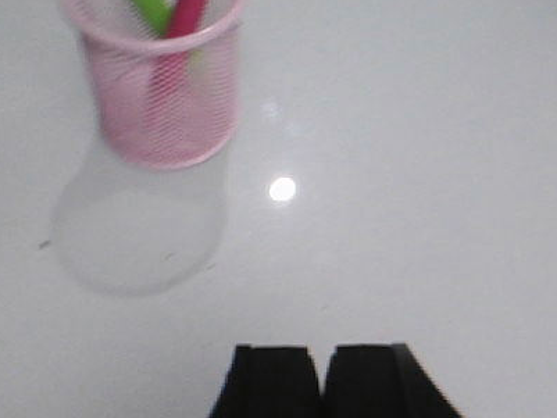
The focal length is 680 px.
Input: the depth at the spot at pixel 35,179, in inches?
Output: 15.2 inches
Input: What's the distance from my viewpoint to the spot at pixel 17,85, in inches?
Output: 16.6 inches
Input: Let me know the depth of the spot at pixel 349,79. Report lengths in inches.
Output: 17.2 inches
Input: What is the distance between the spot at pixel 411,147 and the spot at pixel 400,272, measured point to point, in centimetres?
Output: 8.6 centimetres
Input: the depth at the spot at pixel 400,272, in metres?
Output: 0.368 metres
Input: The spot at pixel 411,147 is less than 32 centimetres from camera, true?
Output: no
